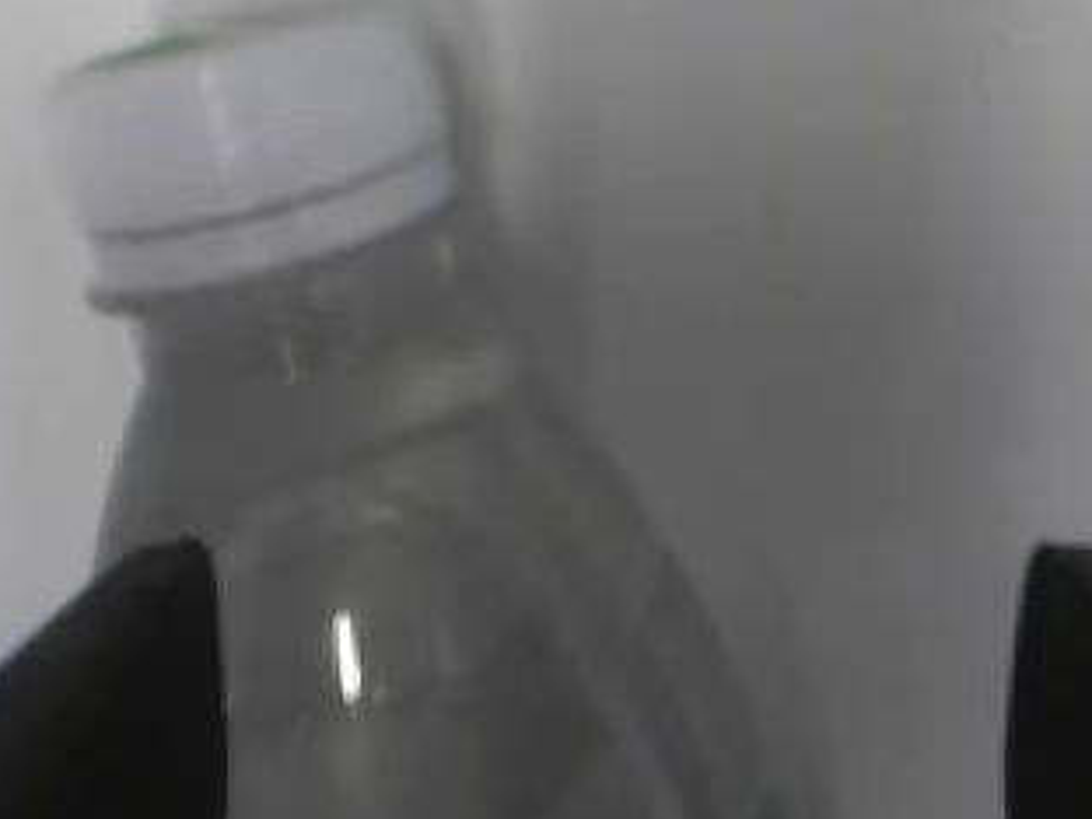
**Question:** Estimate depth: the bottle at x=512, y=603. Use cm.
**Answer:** About 16.4 cm.

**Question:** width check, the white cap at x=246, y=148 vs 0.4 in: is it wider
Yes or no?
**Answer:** Yes

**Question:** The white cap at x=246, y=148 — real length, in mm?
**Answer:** That's around 36 mm.

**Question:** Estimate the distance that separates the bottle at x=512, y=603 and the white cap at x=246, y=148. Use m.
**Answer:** It's about 0.050 m.

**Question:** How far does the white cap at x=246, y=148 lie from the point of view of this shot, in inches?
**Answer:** I'd say 6.1 in.

